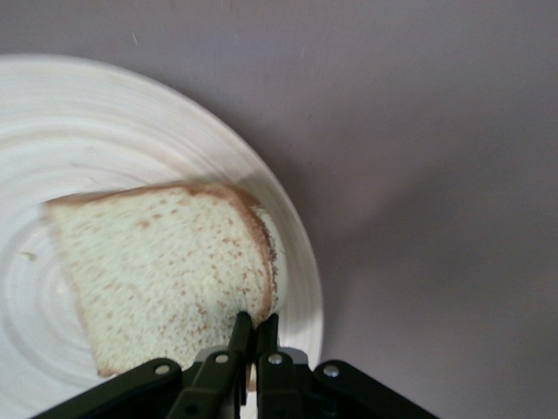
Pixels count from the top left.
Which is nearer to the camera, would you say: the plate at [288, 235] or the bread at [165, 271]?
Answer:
Looks like the bread.
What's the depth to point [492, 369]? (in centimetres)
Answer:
Its depth is about 26.2 centimetres.
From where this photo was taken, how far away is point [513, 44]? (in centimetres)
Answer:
21.5 centimetres or so.
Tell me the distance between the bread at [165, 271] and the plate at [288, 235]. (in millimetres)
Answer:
Just about 74 millimetres.
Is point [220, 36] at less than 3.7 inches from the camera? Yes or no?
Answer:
No.
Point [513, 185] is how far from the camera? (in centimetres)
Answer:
Somewhere near 23.4 centimetres.
